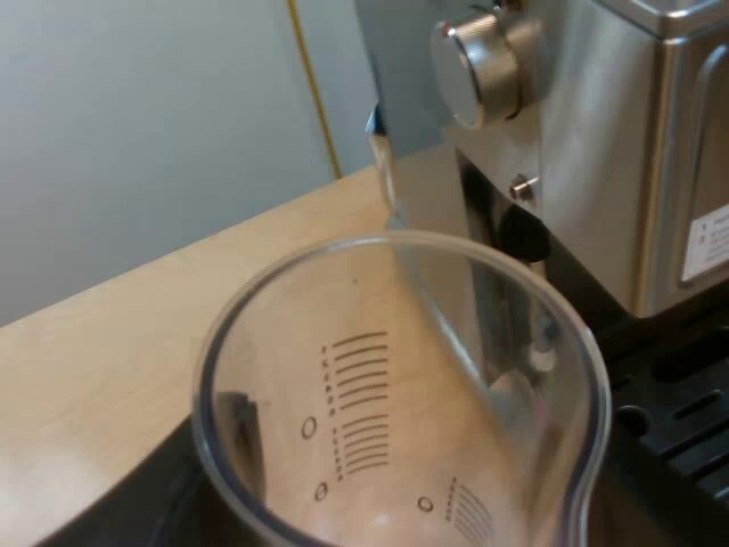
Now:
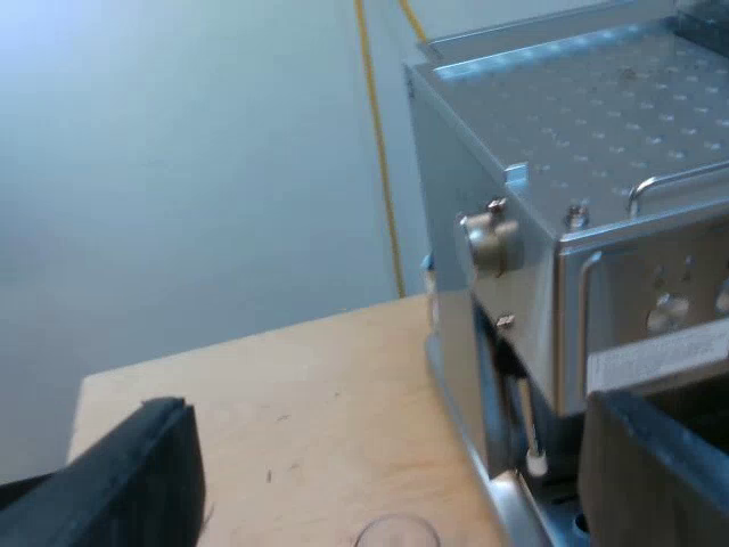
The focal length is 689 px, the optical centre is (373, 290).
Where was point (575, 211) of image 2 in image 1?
out of view
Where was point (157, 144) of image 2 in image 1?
[15, 47]
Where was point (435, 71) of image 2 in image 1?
out of view
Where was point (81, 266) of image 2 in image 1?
out of view
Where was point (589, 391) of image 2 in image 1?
[683, 272]
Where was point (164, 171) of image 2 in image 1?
[32, 80]
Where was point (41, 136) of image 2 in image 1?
out of view
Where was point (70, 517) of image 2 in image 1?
on the gripper
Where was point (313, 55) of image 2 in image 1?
out of view
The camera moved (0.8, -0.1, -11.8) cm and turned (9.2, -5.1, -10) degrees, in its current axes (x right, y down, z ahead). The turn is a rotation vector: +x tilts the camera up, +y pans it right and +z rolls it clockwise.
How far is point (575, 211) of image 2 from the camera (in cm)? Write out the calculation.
In image 1: out of view, so can't triangulate
Estimated depth ≈ 27.0 cm
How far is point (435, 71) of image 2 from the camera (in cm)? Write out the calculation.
In image 1: out of view, so can't triangulate
Estimated depth ≈ 41.3 cm
